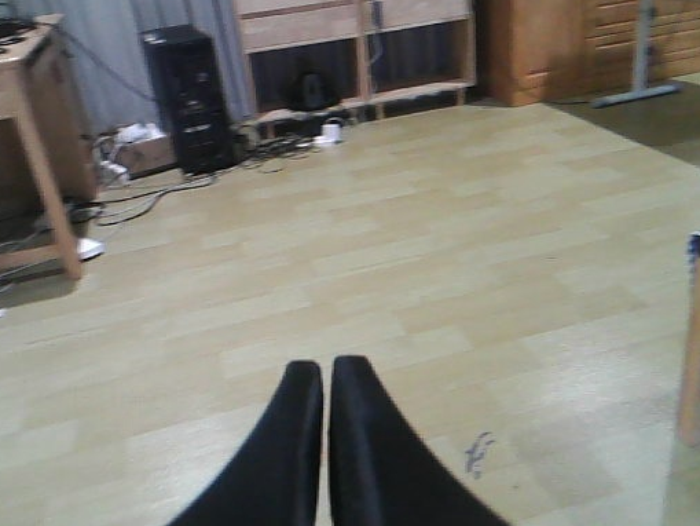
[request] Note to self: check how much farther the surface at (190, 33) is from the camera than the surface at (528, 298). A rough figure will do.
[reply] about 1.1 m
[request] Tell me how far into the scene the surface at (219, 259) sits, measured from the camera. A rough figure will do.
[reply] about 2.3 m
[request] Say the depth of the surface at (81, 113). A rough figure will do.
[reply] about 3.0 m
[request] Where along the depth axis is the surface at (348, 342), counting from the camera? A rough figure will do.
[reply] about 1.8 m
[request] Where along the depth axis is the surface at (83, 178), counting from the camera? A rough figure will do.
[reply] about 2.9 m
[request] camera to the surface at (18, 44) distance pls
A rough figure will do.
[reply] about 2.2 m
